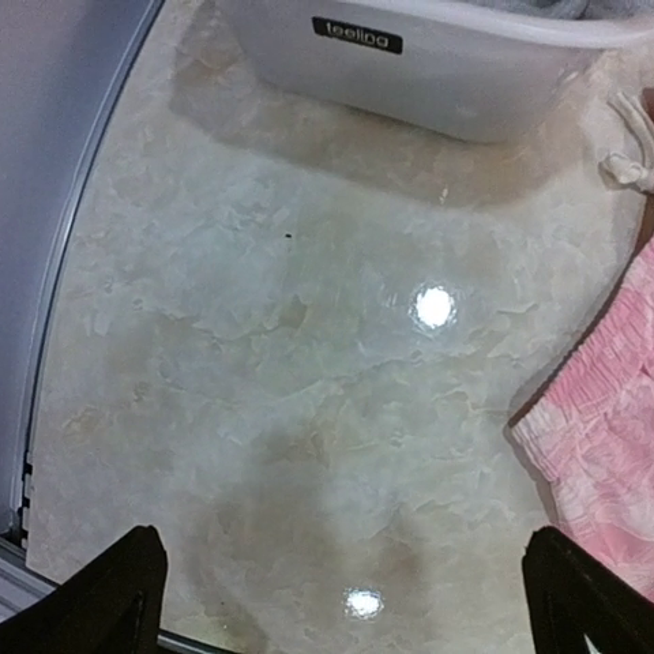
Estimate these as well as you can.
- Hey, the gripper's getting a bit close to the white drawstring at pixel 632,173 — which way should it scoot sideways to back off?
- Left.
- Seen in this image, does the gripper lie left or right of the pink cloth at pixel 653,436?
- Left.
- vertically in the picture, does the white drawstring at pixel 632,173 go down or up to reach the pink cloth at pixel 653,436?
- Down.
